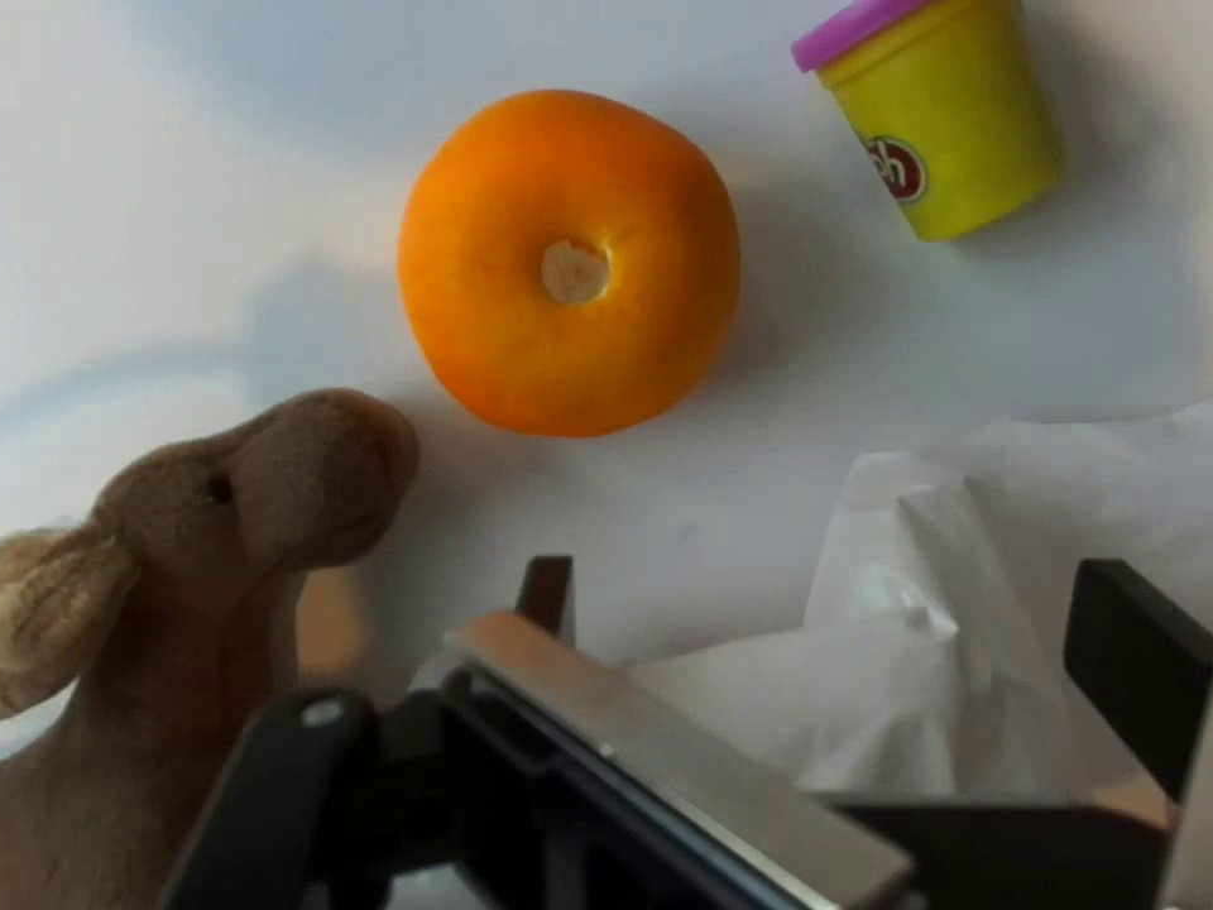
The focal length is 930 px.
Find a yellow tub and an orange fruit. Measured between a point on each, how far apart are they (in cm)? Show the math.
Yellow tub: pixel (919, 61), depth ~ 19.4 cm
Orange fruit: pixel (565, 269), depth ~ 20.2 cm
Gap across the image ~ 8.6 cm
Depth gap = 20.2 - 19.4 = 0.8 cm
Total distance = sqrt(gap across the image**2 + depth gap**2) = sqrt(8.6**2 + 0.8**2) = 8.6 cm
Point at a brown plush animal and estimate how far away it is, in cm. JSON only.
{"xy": [126, 602], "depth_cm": 20.9}
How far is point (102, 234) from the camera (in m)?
0.241
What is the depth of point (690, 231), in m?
0.201
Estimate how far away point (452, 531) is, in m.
0.258
